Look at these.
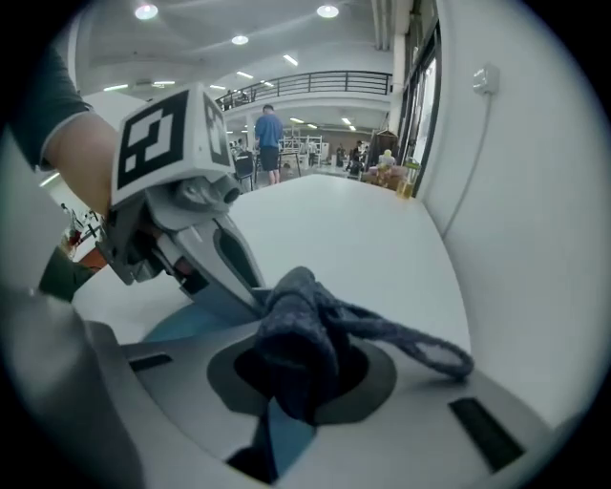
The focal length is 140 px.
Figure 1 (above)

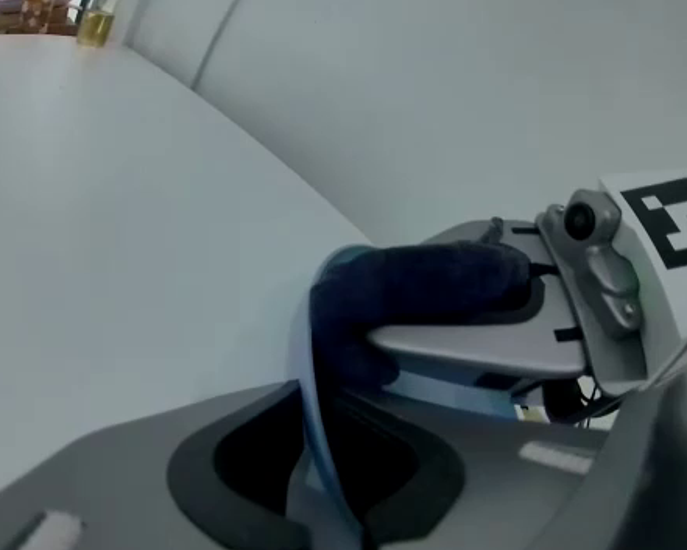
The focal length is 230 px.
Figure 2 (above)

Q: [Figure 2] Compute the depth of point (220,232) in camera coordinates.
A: Approximately 17.8 cm.
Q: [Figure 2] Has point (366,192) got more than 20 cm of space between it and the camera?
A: Yes.
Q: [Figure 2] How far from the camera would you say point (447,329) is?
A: Approximately 10.0 cm.
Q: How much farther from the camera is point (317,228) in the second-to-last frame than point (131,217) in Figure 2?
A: 17.9 cm.
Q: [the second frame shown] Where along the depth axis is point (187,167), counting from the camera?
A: Approximately 19.0 cm.
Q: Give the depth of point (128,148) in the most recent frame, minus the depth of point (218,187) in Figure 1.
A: 4.5 cm.
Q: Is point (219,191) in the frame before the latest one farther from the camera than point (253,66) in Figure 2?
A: No.
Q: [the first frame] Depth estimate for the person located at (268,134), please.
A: Approximately 199.7 cm.
